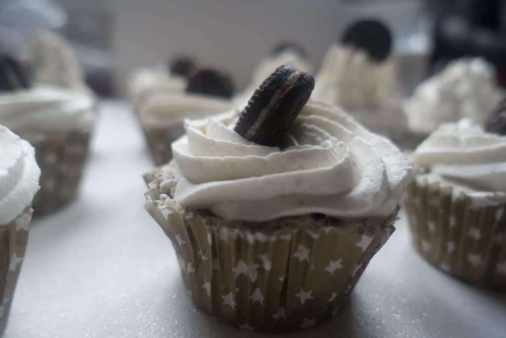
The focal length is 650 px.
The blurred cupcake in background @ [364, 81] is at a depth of 31.9 cm.
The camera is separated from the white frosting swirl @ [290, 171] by 17.7 cm.
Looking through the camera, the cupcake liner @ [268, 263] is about 17.9 cm away.
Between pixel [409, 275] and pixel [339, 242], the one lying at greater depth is pixel [409, 275].
